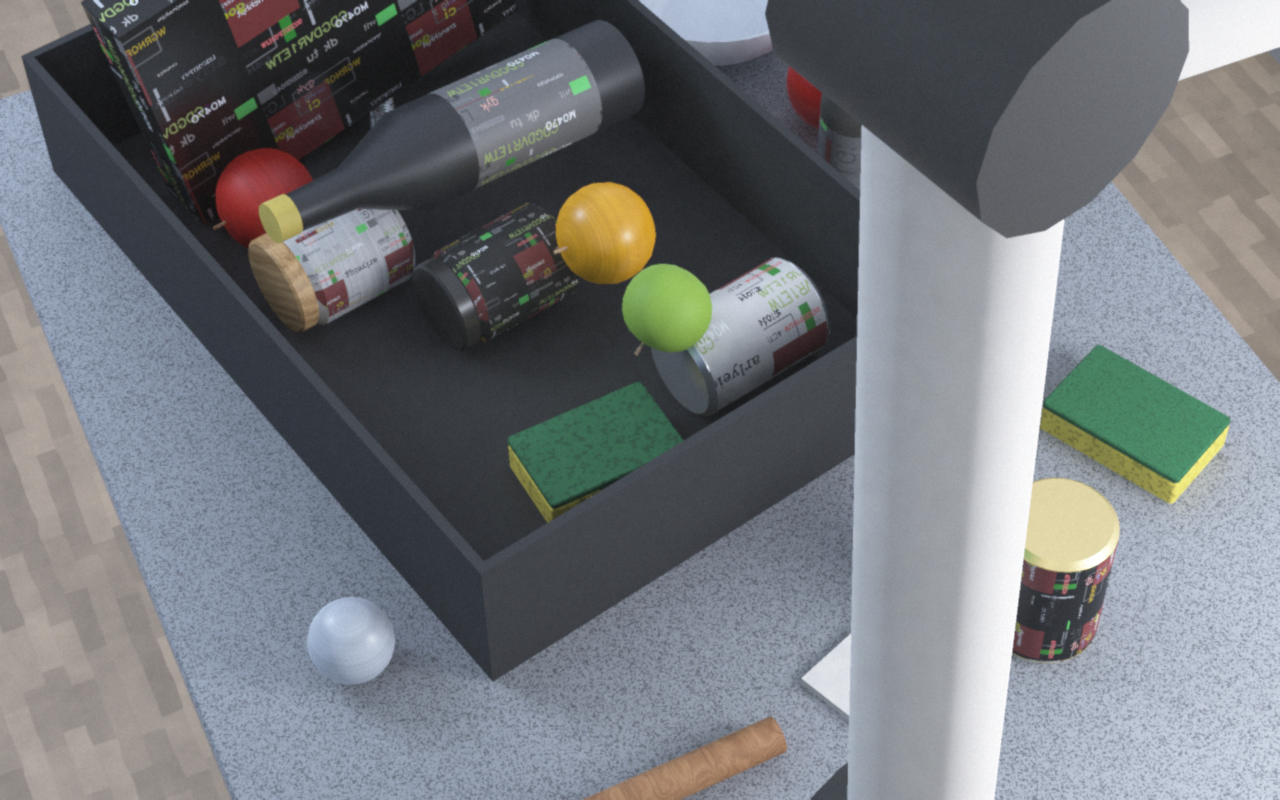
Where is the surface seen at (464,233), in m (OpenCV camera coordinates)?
(-0.133, -0.127, 1.823)

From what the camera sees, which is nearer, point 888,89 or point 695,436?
point 888,89

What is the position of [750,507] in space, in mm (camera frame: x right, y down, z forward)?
(75, 73, 1637)

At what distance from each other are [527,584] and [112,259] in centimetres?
49.6

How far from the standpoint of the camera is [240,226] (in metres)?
1.766

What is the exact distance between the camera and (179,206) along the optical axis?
1.845 m

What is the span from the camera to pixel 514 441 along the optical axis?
64.98 inches

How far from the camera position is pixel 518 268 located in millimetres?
1709

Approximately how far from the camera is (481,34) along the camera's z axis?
6.236ft

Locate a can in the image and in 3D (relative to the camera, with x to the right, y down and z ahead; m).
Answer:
(748,337), at (0.075, -0.043, 1.664)

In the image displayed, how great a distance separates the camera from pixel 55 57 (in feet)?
5.893

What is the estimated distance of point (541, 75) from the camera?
1.736m

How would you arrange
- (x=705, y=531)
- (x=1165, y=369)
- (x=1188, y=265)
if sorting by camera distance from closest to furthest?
(x=705, y=531)
(x=1165, y=369)
(x=1188, y=265)

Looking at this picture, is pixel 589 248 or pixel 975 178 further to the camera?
pixel 589 248

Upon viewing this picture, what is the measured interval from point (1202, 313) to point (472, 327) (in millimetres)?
537

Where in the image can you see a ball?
(351, 640)

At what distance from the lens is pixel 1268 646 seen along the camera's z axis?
62.05 inches

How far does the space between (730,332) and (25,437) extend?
1512mm

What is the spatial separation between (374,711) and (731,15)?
0.715 meters
